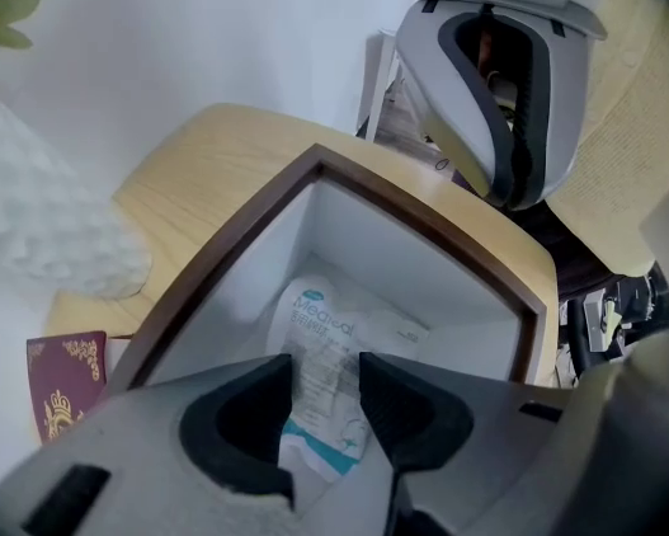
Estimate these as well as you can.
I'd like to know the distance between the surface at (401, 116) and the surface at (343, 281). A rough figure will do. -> Roughly 198 centimeters.
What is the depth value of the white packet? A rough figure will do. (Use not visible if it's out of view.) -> 10 centimeters from the camera.
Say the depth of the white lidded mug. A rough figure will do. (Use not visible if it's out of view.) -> not visible
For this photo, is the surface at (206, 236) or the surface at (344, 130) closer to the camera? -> That's the surface at (206, 236).
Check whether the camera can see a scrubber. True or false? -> false
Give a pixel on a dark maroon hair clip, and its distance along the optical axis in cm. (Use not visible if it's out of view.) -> not visible
